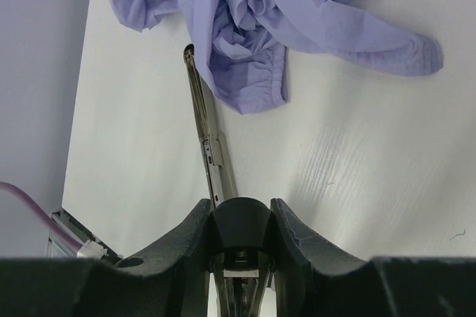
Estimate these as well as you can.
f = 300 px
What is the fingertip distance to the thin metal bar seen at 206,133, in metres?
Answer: Approx. 0.305 m.
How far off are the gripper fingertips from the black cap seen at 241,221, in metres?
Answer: Approx. 0.023 m.
